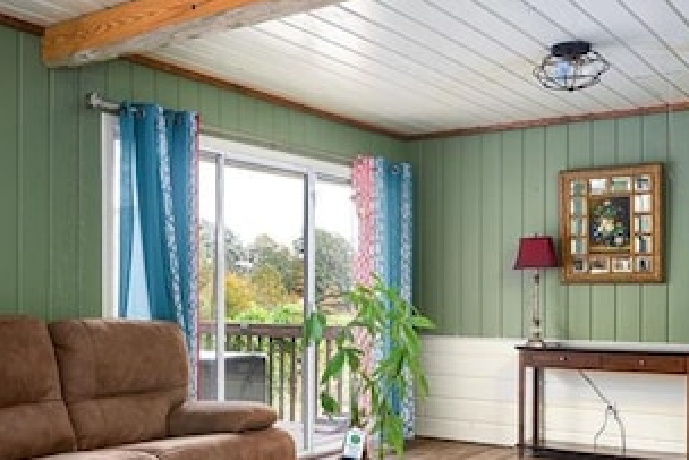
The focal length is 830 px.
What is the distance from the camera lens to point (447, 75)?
504 cm

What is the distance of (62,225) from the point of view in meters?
4.16

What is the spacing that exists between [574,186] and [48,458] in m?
4.25

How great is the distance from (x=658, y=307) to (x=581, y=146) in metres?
1.30

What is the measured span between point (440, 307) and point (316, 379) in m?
1.48

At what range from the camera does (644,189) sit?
5.92 meters

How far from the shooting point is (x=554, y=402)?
6.16 m

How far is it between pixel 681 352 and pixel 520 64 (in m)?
2.24

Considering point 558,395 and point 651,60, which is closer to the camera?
point 651,60

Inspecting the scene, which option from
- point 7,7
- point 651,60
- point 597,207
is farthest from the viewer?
point 597,207

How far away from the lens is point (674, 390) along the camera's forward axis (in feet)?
18.7

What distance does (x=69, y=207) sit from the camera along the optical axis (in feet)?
13.8

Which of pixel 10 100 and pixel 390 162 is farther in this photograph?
pixel 390 162

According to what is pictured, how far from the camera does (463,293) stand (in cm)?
668

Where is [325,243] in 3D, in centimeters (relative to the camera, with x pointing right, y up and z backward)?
(-14, -11, -611)

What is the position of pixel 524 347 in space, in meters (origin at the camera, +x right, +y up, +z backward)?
(1.29, -0.85, -5.95)

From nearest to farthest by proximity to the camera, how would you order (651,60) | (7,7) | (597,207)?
(7,7)
(651,60)
(597,207)

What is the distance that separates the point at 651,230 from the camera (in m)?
5.89

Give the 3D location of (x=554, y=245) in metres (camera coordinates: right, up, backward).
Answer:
(1.53, -0.13, -6.15)

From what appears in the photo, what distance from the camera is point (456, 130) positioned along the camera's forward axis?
6730 mm

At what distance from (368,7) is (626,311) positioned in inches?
129

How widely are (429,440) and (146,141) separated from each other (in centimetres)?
347

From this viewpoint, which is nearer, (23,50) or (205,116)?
(23,50)
